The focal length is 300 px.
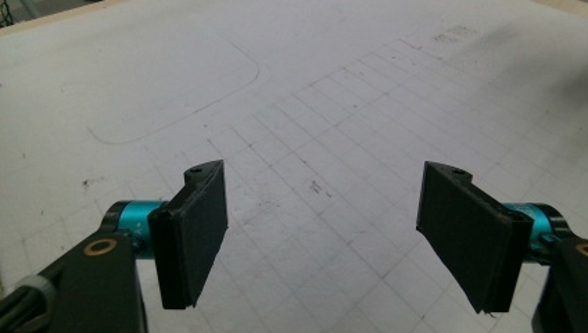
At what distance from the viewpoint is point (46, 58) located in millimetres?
277

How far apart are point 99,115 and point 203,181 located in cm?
19.3

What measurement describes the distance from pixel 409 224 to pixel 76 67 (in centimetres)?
30.5

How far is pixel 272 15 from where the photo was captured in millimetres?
331

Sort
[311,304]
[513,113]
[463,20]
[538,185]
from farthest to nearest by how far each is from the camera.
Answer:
1. [463,20]
2. [513,113]
3. [538,185]
4. [311,304]

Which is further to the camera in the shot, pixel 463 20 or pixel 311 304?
pixel 463 20

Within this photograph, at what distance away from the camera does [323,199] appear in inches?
7.24

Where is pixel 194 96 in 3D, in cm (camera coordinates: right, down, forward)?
(-8.0, -5.7, 24.3)

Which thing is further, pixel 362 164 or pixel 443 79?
pixel 443 79

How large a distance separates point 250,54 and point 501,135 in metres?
0.219

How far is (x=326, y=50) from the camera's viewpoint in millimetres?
288

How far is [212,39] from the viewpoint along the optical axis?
11.74 inches

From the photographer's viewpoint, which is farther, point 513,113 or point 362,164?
point 513,113

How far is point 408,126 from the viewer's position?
8.80 inches

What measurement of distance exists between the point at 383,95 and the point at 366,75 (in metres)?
0.029

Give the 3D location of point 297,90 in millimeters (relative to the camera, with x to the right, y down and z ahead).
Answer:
(3, -62, 249)

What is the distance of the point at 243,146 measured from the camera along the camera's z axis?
21.0 cm

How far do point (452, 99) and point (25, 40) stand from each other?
405 mm

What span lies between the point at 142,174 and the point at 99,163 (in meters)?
0.033

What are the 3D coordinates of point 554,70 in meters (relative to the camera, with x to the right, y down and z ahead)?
(0.236, -0.088, 0.272)

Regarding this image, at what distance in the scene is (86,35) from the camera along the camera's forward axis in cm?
30.4

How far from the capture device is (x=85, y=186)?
18.8cm

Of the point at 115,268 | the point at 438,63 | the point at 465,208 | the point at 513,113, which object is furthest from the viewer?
the point at 438,63
